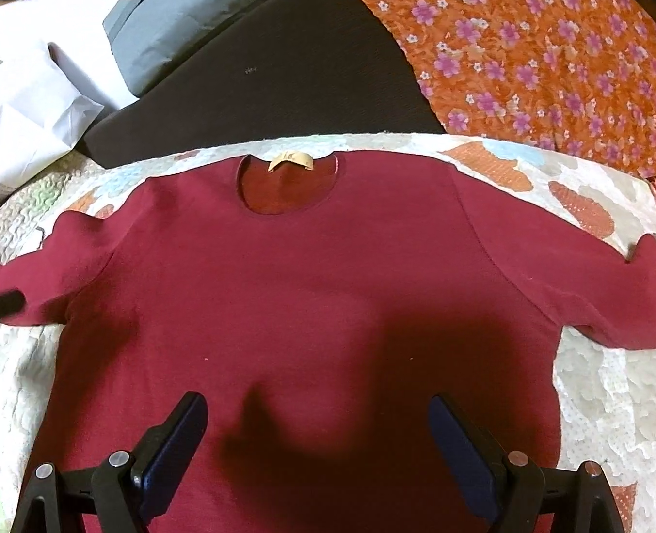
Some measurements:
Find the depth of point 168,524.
0.093 m.

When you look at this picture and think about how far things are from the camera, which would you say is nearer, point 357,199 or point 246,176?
Point 357,199.

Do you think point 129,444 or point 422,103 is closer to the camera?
Point 129,444.

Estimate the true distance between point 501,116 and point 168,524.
0.521 m.

